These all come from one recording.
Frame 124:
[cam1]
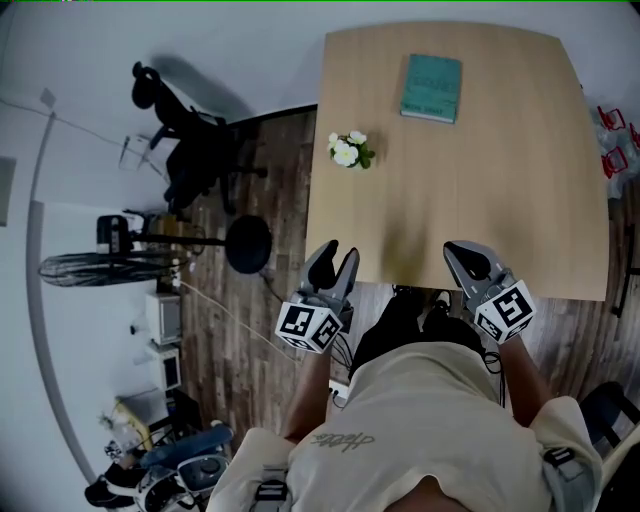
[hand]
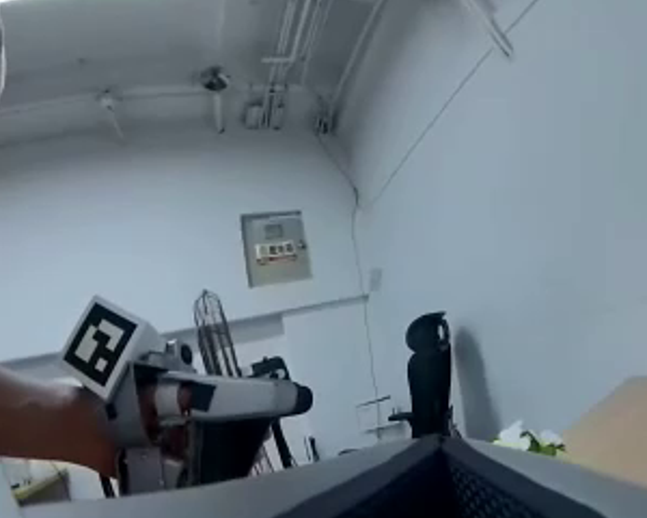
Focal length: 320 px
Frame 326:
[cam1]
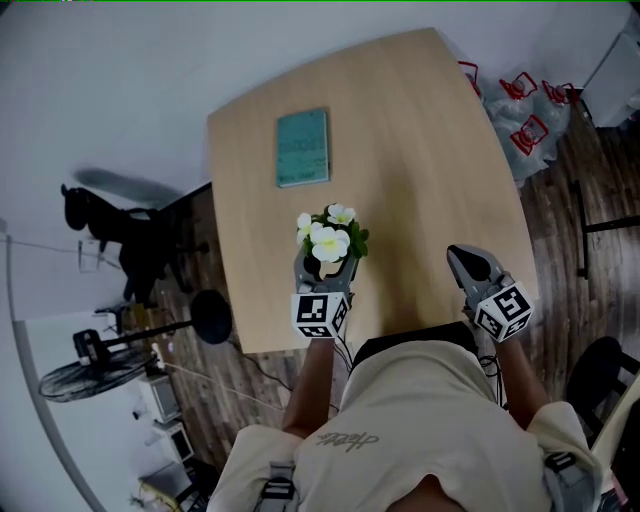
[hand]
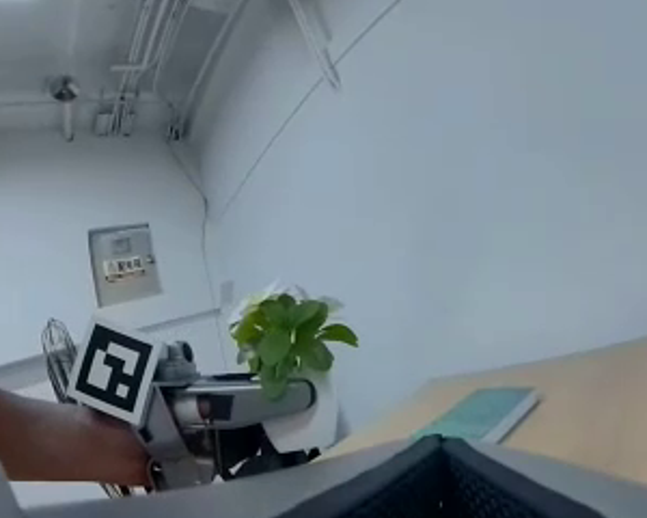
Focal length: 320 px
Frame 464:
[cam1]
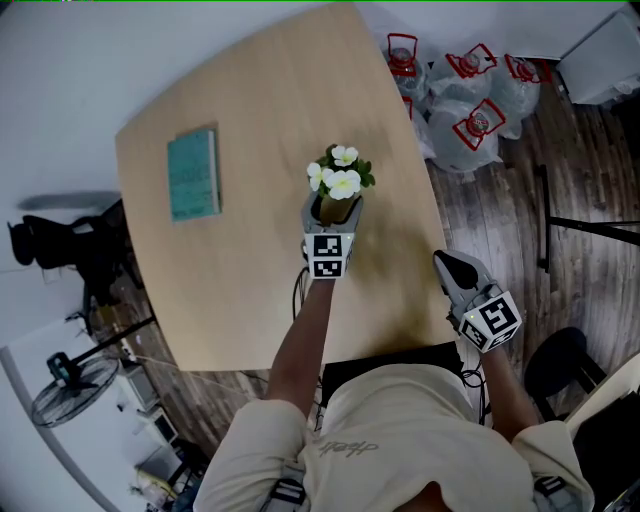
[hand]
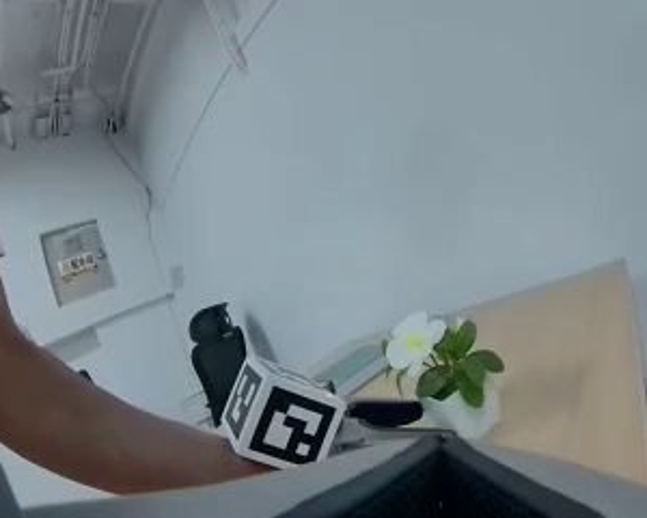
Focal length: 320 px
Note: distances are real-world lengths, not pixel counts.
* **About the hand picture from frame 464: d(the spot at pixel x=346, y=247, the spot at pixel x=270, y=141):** 0.56 m
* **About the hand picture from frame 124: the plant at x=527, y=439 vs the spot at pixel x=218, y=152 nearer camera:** the plant at x=527, y=439
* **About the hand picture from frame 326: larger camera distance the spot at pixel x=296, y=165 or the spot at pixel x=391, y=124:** the spot at pixel x=296, y=165
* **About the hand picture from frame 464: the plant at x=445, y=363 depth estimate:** 0.27 m
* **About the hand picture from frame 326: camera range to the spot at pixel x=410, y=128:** 1.06 m
